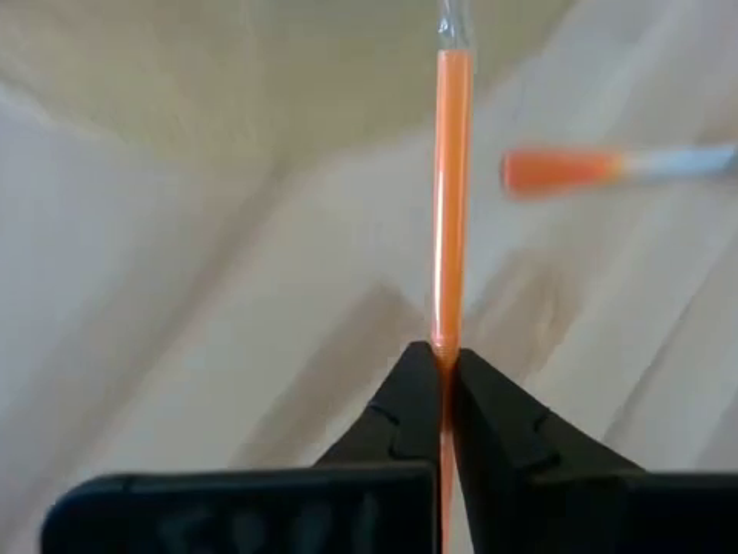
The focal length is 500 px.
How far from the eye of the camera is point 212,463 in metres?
0.206

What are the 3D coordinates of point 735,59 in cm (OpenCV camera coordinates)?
(18.5, -11.0, 23.7)

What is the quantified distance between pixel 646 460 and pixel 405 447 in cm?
21.2

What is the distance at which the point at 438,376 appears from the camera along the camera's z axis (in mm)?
89

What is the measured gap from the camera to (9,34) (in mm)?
203

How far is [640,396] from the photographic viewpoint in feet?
0.733

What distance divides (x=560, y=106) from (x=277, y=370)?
0.173 m

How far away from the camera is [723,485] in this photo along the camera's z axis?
34 millimetres

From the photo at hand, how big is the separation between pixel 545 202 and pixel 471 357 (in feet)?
0.479

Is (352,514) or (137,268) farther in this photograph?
(137,268)

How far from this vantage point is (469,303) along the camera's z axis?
21.8 centimetres

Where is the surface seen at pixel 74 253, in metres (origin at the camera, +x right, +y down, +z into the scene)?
(-0.116, -0.009, 0.204)

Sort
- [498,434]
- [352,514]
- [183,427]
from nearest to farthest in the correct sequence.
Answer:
[352,514]
[498,434]
[183,427]

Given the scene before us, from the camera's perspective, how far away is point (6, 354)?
0.658 feet

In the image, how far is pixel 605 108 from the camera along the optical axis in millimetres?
227

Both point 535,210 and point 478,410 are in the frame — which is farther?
point 535,210

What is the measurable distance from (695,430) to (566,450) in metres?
0.216
